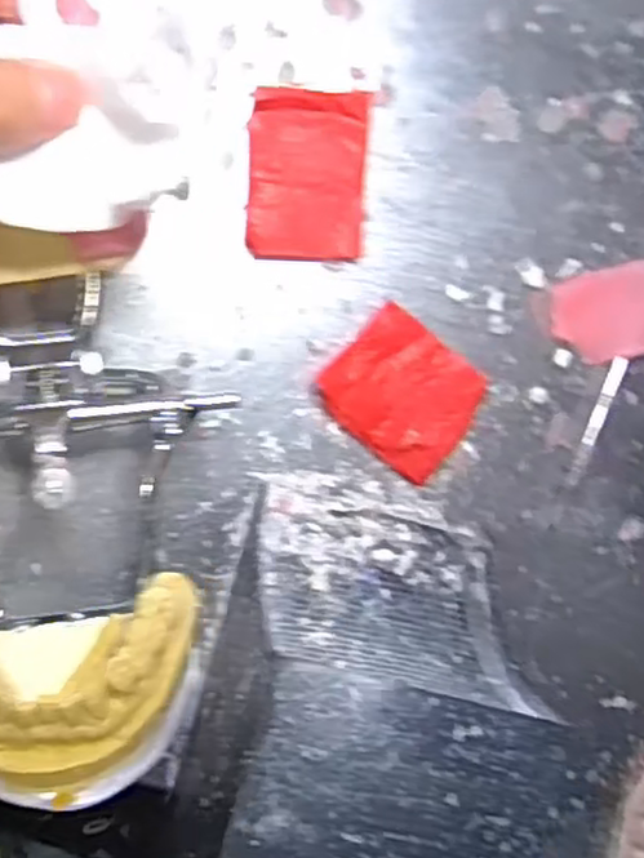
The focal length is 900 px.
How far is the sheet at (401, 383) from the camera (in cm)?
30.4
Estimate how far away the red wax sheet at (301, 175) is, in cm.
29.5
